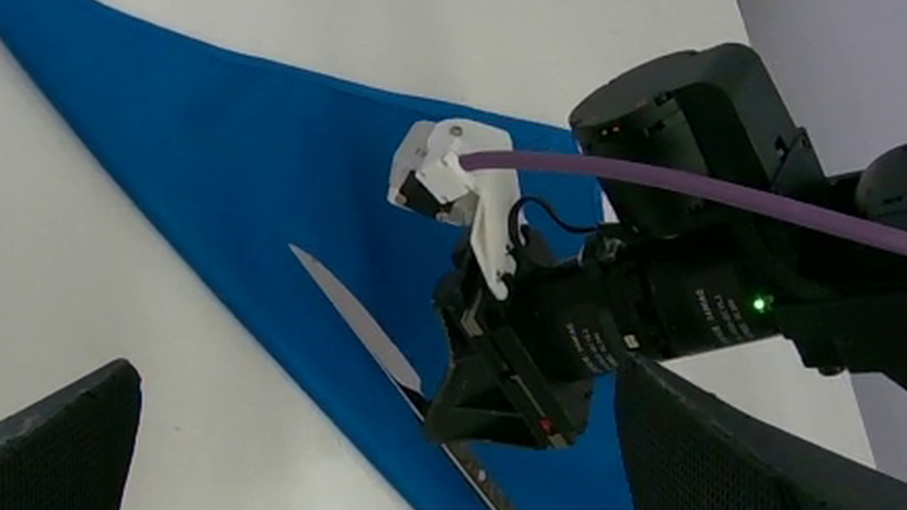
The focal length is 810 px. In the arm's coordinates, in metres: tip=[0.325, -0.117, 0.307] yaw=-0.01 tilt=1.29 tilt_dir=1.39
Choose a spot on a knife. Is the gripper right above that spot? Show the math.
Knife: at (373, 336)
Going straight down, the gripper lands at: (62, 486)
Gap right in the picture ≈ 0.169 m
Gap up in the picture ≈ 0.098 m
Picture right, in the arm's axes = (cos(yaw), sin(yaw)) = (cos(-0.01), sin(-0.01)) = (1.000, -0.010)
Picture up, in the arm's axes = (-sin(yaw), cos(yaw)) = (0.010, 1.000)
Move = gap right × picture right + gap up × picture up = 0.169 × (1.000, -0.010) + 0.098 × (0.010, 1.000) = (0.170, 0.096) m
New position = tip + move = (0.325, -0.117) + (0.170, 0.096) = (0.495, -0.021) m
Distance to move = √(0.170² + 0.096²) = 0.195 m
Lined up (within 0.02 m)? 0.195 ≥ 0.02, so no
